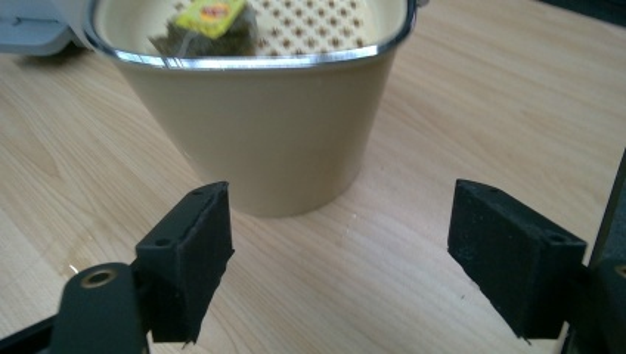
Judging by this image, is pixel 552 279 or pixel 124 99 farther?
pixel 124 99

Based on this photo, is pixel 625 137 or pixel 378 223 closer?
pixel 378 223

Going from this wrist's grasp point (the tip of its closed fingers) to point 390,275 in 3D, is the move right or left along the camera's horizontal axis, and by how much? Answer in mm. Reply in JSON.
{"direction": "right", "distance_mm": 42}

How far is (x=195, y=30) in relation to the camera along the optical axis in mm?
151

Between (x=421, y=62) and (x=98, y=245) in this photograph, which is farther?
(x=421, y=62)

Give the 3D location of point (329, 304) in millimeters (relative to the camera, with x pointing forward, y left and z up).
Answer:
(197, -11, -79)

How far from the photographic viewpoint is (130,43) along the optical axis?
0.149m

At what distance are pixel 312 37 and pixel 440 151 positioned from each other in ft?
0.483

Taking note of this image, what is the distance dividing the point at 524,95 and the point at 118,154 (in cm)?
35.9

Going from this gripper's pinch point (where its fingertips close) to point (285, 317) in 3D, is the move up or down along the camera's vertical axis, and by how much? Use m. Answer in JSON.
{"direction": "down", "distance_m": 0.079}

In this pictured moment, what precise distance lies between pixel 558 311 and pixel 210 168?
163 millimetres

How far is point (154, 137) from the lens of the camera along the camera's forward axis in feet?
0.872

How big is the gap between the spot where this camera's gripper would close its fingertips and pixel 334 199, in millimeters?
124

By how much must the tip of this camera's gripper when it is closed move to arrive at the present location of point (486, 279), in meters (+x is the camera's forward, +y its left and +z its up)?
(-0.033, -0.034, -0.019)

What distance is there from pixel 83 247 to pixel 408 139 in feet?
0.828

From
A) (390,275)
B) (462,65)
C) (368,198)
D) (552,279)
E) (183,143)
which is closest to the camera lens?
(552,279)

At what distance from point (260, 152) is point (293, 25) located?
75 mm

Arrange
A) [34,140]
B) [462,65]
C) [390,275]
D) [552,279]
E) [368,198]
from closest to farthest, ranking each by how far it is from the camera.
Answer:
1. [552,279]
2. [390,275]
3. [368,198]
4. [34,140]
5. [462,65]

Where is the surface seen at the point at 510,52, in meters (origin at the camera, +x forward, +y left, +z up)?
(0.328, -0.203, 0.128)

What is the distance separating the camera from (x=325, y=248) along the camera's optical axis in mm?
216

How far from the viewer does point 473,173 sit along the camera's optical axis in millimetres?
249

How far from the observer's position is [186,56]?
0.146 metres

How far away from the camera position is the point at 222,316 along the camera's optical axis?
0.632 ft

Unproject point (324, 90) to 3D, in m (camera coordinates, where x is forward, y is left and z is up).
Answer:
(0.133, -0.005, 0.035)

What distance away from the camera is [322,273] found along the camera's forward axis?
0.207m

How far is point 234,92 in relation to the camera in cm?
12.6

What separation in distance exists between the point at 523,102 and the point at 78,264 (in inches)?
14.79
